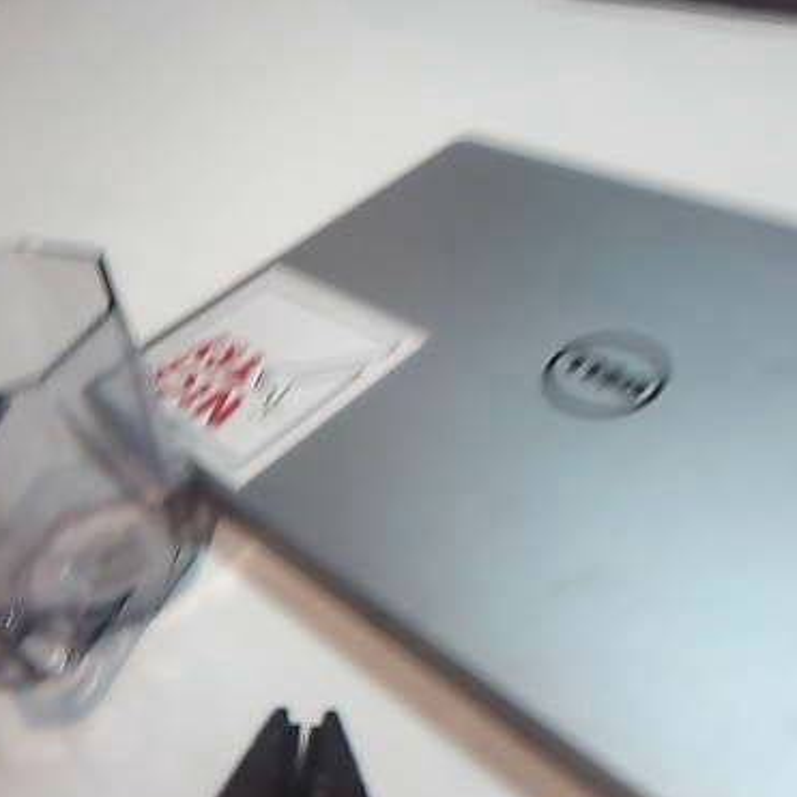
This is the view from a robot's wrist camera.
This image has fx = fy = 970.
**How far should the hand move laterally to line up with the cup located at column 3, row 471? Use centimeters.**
9 cm left

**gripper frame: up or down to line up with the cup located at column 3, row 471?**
Down

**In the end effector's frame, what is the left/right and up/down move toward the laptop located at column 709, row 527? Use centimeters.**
9 cm right, 10 cm down

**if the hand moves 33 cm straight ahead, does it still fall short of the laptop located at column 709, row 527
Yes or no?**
No

